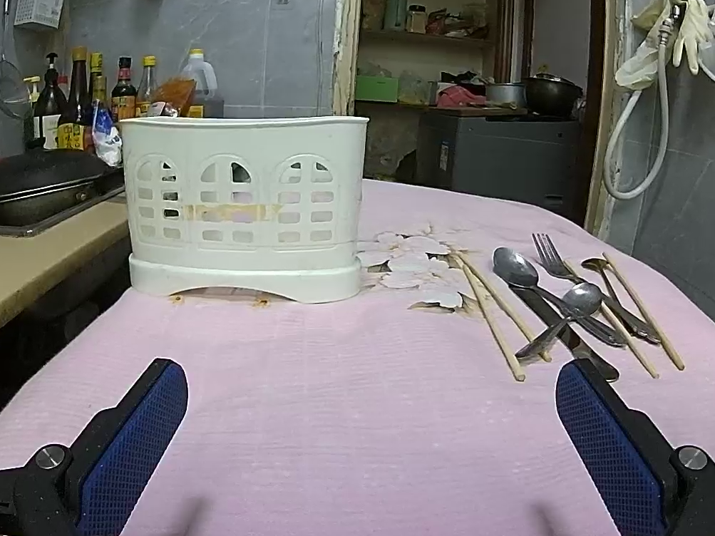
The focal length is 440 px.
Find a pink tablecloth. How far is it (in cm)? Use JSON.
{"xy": [366, 442], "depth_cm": 17.7}
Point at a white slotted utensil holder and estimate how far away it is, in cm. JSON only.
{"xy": [246, 207], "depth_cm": 29.0}
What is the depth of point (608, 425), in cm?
7.9
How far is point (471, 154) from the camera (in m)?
1.378
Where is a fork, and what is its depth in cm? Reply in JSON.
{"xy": [551, 256], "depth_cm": 40.6}
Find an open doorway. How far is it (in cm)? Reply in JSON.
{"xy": [480, 43], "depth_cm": 214.0}
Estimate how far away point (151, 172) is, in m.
0.283
